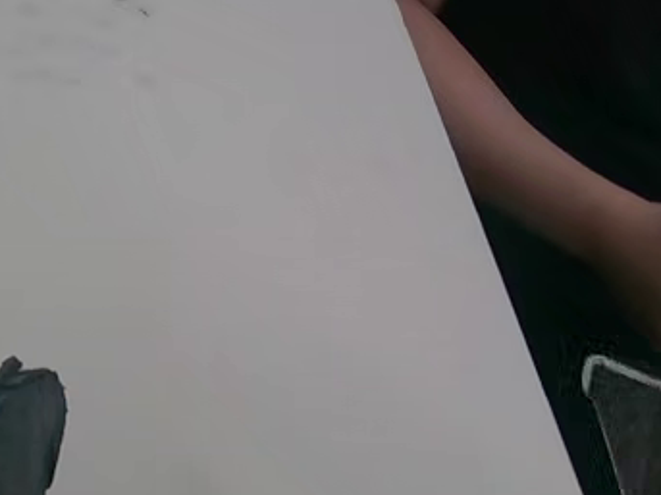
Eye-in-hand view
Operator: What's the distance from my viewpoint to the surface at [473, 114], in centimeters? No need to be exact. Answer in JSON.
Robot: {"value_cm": 59}
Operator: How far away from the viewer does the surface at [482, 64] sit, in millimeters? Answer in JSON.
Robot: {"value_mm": 647}
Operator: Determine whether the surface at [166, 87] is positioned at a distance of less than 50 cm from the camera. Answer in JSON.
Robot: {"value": true}
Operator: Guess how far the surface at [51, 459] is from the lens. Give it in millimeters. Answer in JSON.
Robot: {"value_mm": 97}
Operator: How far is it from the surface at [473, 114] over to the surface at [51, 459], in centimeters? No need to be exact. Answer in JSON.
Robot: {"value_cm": 53}
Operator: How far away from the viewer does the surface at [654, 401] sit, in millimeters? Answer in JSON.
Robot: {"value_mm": 88}
